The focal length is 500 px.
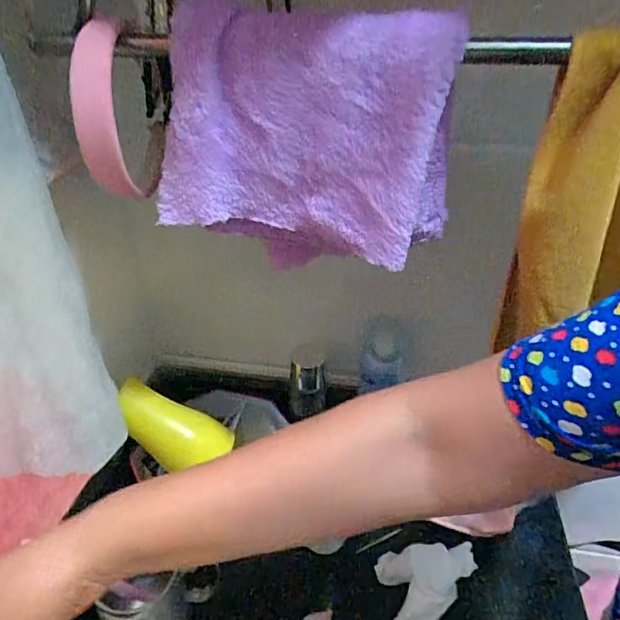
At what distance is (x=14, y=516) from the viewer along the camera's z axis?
36.8 centimetres

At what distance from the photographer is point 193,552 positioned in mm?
291

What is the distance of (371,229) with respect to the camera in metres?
0.34

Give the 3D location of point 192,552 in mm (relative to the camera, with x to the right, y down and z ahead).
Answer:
(-69, 142, 292)

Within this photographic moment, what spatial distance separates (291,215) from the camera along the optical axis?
0.36m

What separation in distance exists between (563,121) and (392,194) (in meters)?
0.12

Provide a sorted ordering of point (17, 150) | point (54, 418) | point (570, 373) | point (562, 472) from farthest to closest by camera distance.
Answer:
point (54, 418)
point (17, 150)
point (562, 472)
point (570, 373)

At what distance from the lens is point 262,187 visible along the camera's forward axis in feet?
1.15

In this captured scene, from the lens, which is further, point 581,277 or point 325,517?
point 581,277

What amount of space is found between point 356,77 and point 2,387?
1.033ft

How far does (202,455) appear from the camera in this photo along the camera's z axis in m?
0.57

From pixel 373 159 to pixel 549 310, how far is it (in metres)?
0.18

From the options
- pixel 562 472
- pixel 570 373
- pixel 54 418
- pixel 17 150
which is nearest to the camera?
pixel 570 373

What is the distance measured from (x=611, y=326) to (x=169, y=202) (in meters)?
0.28

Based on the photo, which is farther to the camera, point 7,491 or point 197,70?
point 7,491

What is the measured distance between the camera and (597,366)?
25.3 centimetres

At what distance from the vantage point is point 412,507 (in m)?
0.32

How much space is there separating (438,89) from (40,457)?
0.39 m

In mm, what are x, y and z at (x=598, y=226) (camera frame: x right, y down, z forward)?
(195, -56, 343)

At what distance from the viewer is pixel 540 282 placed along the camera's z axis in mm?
371

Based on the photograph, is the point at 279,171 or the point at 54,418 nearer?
the point at 279,171

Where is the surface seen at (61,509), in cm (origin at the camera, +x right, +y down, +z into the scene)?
(-20.9, 16.8, 41.6)

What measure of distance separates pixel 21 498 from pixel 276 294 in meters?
0.34
